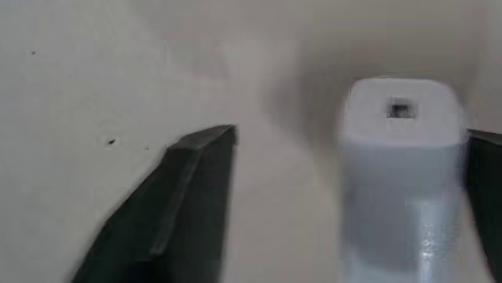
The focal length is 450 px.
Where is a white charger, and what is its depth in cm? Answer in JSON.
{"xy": [403, 134], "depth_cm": 8.9}
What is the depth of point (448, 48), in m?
0.106
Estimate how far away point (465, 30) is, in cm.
10.4
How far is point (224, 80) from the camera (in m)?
0.120
